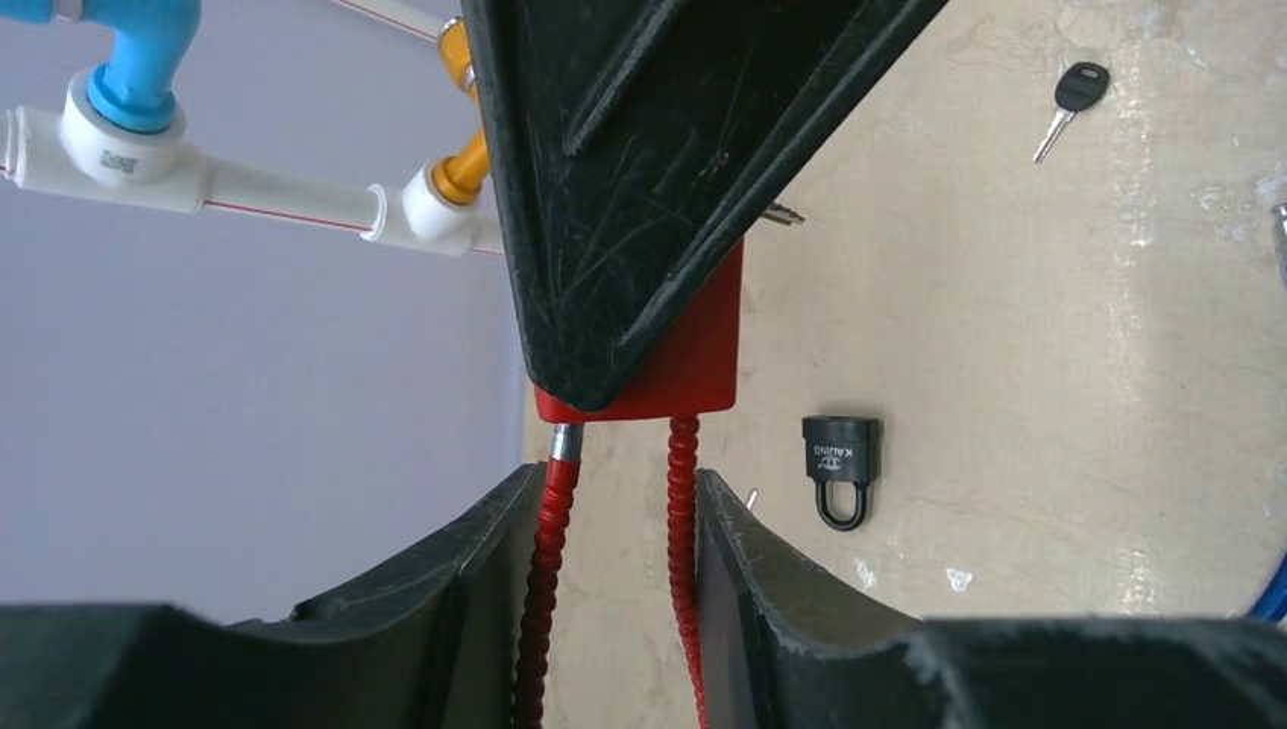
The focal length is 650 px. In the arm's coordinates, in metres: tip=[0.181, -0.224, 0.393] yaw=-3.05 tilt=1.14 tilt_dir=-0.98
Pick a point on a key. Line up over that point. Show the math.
Key: pixel (1084, 84)
Where the gripper would land: (1062, 443)
Offset right in the picture: about 0.023 m
Offset up in the picture: about 0.228 m
Picture right, in the arm's axes = (cos(yaw), sin(yaw)) = (cos(-3.05), sin(-3.05)) = (-0.996, -0.091)
Picture up, in the arm's axes = (-sin(yaw), cos(yaw)) = (0.091, -0.996)
Move = offset right * picture right + offset up * picture up = 0.023 * (-0.996, -0.091) + 0.228 * (0.091, -0.996) = (-0.002, -0.229) m
Goal = tip + move = (0.181, -0.224) + (-0.002, -0.229) = (0.179, -0.453) m
Distance to move = sqrt((-0.002)^2 + (-0.229)^2) = 0.229 m
Lined up before moving (within 0.02 m)? 0.229 >= 0.02, so no
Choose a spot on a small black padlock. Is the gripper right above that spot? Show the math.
Small black padlock: pixel (843, 439)
Where the gripper would land: (1062, 443)
Offset right in the picture: about -0.139 m
Offset up in the picture: about 0.000 m
Picture right, in the arm's axes = (cos(yaw), sin(yaw)) = (cos(-3.05), sin(-3.05)) = (-0.996, -0.091)
Picture up, in the arm's axes = (-sin(yaw), cos(yaw)) = (0.091, -0.996)
Move = offset right * picture right + offset up * picture up = -0.139 * (-0.996, -0.091) + 0.000 * (0.091, -0.996) = (0.138, 0.013) m
Goal = tip + move = (0.181, -0.224) + (0.138, 0.013) = (0.319, -0.211) m
Distance to move = sqrt(0.138^2 + 0.013^2) = 0.139 m
Lined up (within 0.02 m)? 0.139 >= 0.02, so no
